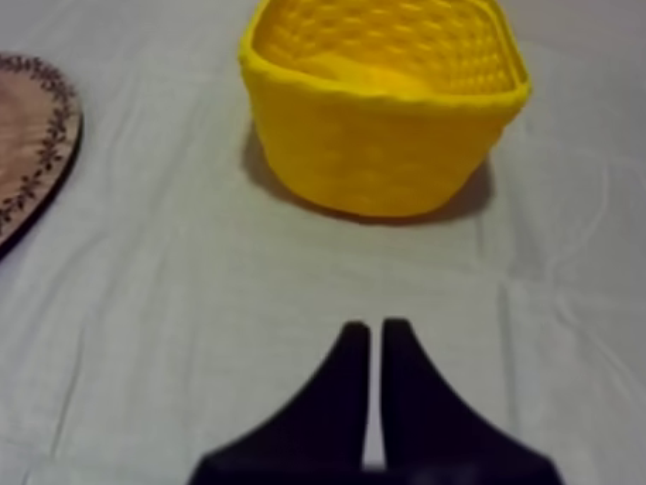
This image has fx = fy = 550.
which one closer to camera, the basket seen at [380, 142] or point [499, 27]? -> the basket seen at [380, 142]
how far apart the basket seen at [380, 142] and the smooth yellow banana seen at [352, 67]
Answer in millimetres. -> 203 millimetres
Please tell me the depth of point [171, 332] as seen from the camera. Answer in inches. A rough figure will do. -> 12 inches
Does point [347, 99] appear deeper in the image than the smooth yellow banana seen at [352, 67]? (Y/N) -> N
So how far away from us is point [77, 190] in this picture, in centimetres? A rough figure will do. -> 36 centimetres
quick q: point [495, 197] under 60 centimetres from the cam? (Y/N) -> Y
